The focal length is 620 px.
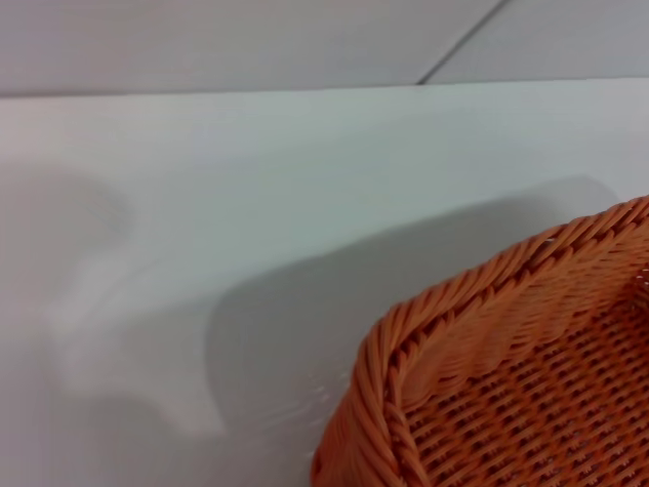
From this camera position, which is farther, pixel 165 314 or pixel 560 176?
pixel 560 176

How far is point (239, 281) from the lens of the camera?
0.282 m

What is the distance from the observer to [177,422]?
24.7cm

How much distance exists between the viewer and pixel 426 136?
1.191 ft

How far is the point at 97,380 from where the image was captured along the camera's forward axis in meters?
0.242

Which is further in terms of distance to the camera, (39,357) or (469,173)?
(469,173)

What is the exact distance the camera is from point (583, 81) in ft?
1.503

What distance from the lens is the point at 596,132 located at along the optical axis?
440 millimetres

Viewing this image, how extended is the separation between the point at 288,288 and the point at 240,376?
4.7 cm

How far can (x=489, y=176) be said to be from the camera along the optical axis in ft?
1.227

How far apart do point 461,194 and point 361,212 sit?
0.070m

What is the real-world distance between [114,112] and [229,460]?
0.534 feet

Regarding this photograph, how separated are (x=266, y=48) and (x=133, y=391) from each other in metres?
0.166

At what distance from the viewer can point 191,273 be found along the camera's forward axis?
274 mm

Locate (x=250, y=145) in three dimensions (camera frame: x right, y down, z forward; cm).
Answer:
(-3.7, -4.9, 31.2)

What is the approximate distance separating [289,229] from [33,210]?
11.2 centimetres

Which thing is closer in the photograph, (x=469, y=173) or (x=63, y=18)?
(x=63, y=18)

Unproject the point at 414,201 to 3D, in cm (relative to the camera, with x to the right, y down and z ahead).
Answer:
(4.9, -2.3, 34.1)

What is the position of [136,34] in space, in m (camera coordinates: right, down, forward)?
(-0.076, -0.085, 0.255)

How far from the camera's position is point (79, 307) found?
0.250 metres

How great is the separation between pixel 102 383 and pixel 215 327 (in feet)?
0.167
